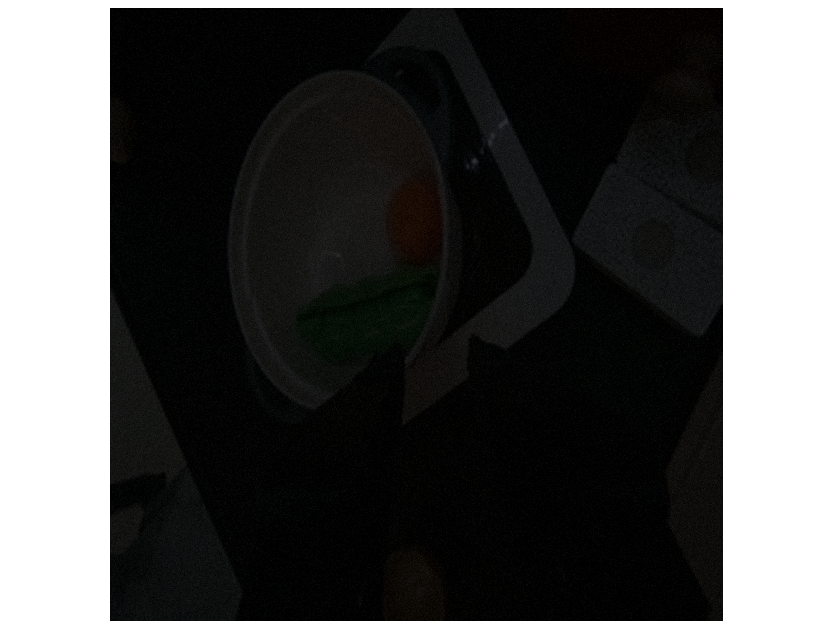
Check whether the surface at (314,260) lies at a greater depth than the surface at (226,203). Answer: No
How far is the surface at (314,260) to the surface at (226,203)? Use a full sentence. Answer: The segment joining the surface at (314,260) and the surface at (226,203) has a length of 4.2 inches.
